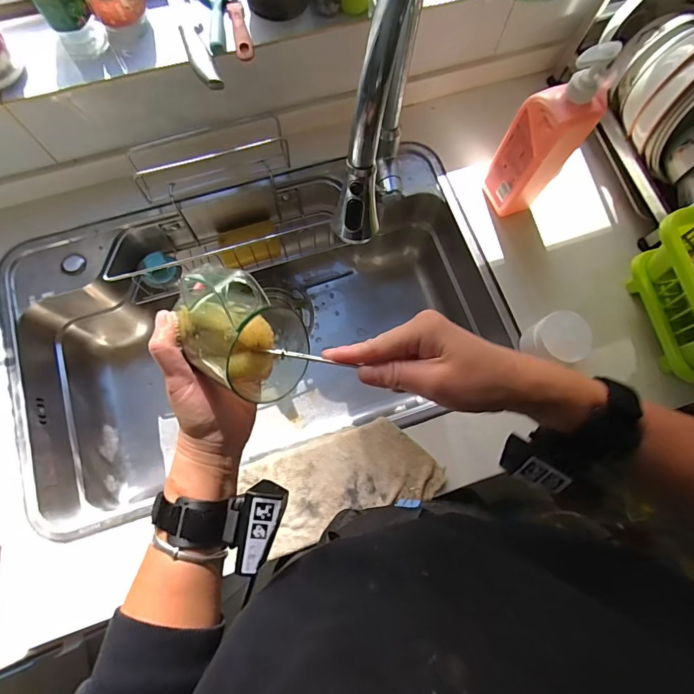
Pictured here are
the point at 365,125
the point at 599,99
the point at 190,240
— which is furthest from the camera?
the point at 190,240

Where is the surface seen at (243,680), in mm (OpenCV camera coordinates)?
(-61, 196, 238)

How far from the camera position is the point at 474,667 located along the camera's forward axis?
0.221 meters

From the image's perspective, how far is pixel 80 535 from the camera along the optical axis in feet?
1.929

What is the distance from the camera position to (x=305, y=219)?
0.860m

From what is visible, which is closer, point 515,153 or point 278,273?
point 515,153

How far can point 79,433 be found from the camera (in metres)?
0.729

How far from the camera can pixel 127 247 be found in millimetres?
732

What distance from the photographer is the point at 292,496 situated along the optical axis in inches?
23.87

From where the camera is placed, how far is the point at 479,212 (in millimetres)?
749

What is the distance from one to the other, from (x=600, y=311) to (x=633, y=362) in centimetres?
9.8

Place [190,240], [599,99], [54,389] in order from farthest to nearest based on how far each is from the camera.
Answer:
[190,240] > [54,389] > [599,99]

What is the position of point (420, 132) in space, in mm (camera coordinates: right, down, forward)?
(151, -443, 836)

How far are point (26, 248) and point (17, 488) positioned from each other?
1.311ft

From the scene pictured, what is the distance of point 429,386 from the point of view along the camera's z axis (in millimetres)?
279

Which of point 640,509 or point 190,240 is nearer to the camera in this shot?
point 640,509

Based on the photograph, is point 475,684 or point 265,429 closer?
point 475,684

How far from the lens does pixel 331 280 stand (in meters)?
0.943

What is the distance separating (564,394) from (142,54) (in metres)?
0.755

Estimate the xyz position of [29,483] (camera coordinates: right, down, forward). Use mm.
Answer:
(-473, 204, 605)

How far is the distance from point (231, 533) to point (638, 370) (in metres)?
0.675

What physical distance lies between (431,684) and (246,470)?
44.3 centimetres

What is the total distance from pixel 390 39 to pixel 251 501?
0.403 meters
